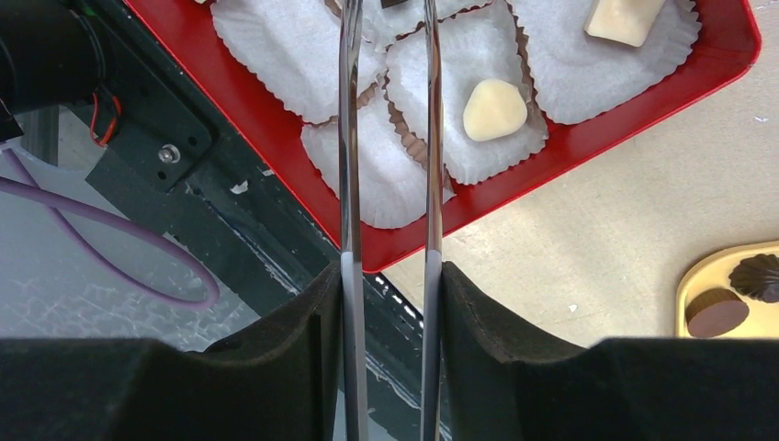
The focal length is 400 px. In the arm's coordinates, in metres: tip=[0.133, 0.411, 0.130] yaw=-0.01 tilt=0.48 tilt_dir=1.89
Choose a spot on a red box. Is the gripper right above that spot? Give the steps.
Red box: at (726, 50)
Where the gripper would land: (423, 175)
Error right in the picture ≈ 0.125 m
Error up in the picture ≈ 0.074 m
Picture right, in the arm's axes = (cos(yaw), sin(yaw)) = (cos(-0.01), sin(-0.01)) = (1.000, -0.010)
Picture up, in the arm's axes = (-sin(yaw), cos(yaw)) = (0.010, 1.000)
Move = error right × picture right + error up × picture up = 0.125 × (1.000, -0.010) + 0.074 × (0.010, 1.000) = (0.126, 0.073) m
New position = tip + move = (0.133, 0.411) + (0.126, 0.073) = (0.259, 0.484) m
Length of the move = √(0.126² + 0.073²) = 0.146 m
Lined up (within 0.02 m)? 0.146 ≥ 0.02, so no
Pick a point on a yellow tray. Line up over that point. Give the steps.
Yellow tray: at (705, 277)
Where the gripper would land: (423, 175)
Error right in the picture ≈ 0.182 m
Error up in the picture ≈ -0.058 m
Picture right, in the arm's axes = (cos(yaw), sin(yaw)) = (cos(-0.01), sin(-0.01)) = (1.000, -0.010)
Picture up, in the arm's axes = (-sin(yaw), cos(yaw)) = (0.010, 1.000)
Move = error right × picture right + error up × picture up = 0.182 × (1.000, -0.010) + (-0.058) × (0.010, 1.000) = (0.181, -0.060) m
New position = tip + move = (0.133, 0.411) + (0.181, -0.060) = (0.314, 0.351) m
Length of the move = √(0.181² + (-0.060)²) = 0.191 m
Lined up to begin with (within 0.02 m)? 0.191 ≥ 0.02, so no
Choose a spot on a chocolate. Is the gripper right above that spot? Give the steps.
Chocolate: at (755, 273)
Where the gripper would land: (423, 175)
Error right in the picture ≈ 0.201 m
Error up in the picture ≈ -0.048 m
Picture right, in the arm's axes = (cos(yaw), sin(yaw)) = (cos(-0.01), sin(-0.01)) = (1.000, -0.010)
Picture up, in the arm's axes = (-sin(yaw), cos(yaw)) = (0.010, 1.000)
Move = error right × picture right + error up × picture up = 0.201 × (1.000, -0.010) + (-0.048) × (0.010, 1.000) = (0.201, -0.050) m
New position = tip + move = (0.133, 0.411) + (0.201, -0.050) = (0.334, 0.361) m
Length of the move = √(0.201² + (-0.050)²) = 0.207 m
Lined up (within 0.02 m)? 0.207 ≥ 0.02, so no
